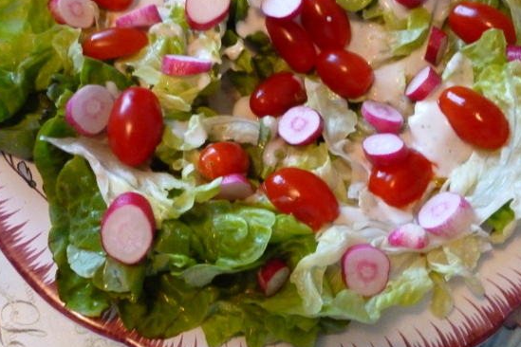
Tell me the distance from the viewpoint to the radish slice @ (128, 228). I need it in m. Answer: 0.312 m, roughly.
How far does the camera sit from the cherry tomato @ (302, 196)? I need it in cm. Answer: Close to 33.4 cm.
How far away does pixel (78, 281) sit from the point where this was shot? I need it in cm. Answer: It's roughly 32.1 cm from the lens.
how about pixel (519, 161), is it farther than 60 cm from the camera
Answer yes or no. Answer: no
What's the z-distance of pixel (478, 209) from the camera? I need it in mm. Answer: Around 334 mm.
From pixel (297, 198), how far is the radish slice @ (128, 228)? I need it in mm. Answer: Roughly 76 mm.
